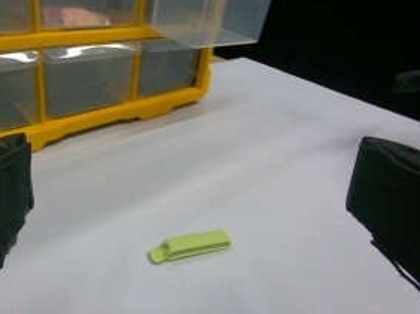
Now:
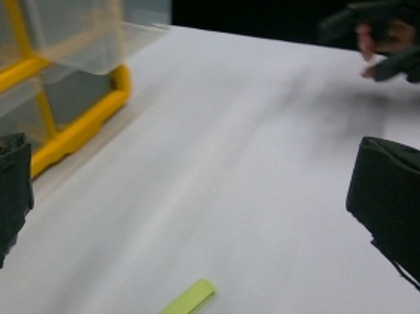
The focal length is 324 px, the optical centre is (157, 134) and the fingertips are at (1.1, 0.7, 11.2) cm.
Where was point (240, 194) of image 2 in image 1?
[276, 191]
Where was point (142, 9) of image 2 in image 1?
[240, 16]
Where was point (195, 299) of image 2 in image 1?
[208, 240]
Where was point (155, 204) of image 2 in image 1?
[199, 173]
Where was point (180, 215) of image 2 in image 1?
[218, 187]
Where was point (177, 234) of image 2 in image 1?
[211, 198]
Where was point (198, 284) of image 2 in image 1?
[216, 233]
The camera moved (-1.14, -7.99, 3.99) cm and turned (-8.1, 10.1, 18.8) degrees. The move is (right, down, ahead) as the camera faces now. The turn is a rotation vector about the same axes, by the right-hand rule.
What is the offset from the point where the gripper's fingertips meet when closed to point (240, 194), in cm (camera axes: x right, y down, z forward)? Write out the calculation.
In image 1: (276, 191)
Lens distortion: small
With the camera's turn undone = (276, 191) rotated by (8.1, -10.1, -18.8) degrees = (219, 114)
Parallax in y = 114 - 194 = -80 px
Pixels from centre = 114 - 134 = -20 px
Depth = (focal length × move down - pixels from centre × move ahead) / parallax = (324 × (-7.99) - (-20) × 3.99) / (-80) = (-2588.76 - (-79.8)) / (-80) = -2508.96 / (-80) = 31.4 cm
Right of the camera = (x - centre x) × depth / focal length = (240 - 157) × 31.4 / 324 = 8.0 cm
Down from the camera = (y - centre y) × depth / focal length = (194 - 134) × 31.4 / 324 = 5.8 cm
From the fingertips = (right, down, depth) - fingertips = (8.0, 5.8, 31.4) - (1.1, 0.7, 11.2) = (6.9, 5.1, 20.2) cm
Would the fingertips close on that exact spot? no
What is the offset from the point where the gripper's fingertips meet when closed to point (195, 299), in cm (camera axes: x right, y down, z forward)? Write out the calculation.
In image 1: (208, 240)
Lens distortion: small
With the camera's turn undone = (208, 240) rotated by (8.1, -10.1, -18.8) degrees = (173, 179)
Parallax in y = 179 - 299 = -120 px
Pixels from centre = 179 - 134 = 45 px
Depth = (focal length × move down - pixels from centre × move ahead) / parallax = (324 × (-7.99) - 45 × 3.99) / (-120) = (-2588.76 - 179.55) / (-120) = -2768.31 / (-120) = 23.1 cm
Right of the camera = (x - centre x) × depth / focal length = (195 - 157) × 23.1 / 324 = 2.7 cm
Down from the camera = (y - centre y) × depth / focal length = (299 - 134) × 23.1 / 324 = 11.8 cm
From the fingertips = (right, down, depth) - fingertips = (2.7, 11.8, 23.1) - (1.1, 0.7, 11.2) = (1.6, 11.1, 11.9) cm
Would the fingertips close on that exact spot? no
